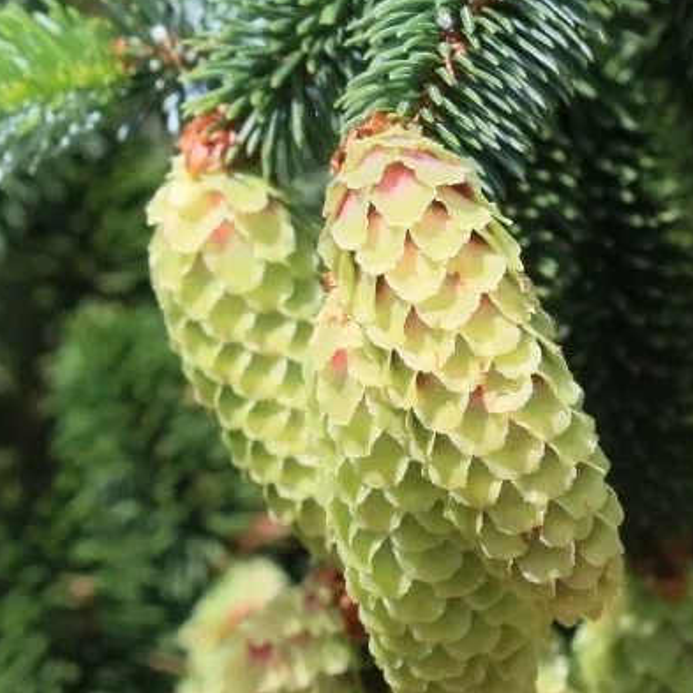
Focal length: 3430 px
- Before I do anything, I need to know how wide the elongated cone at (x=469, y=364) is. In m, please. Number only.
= 0.024
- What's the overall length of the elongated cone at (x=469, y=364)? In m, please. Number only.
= 0.069
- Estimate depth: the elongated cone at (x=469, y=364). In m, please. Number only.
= 0.439
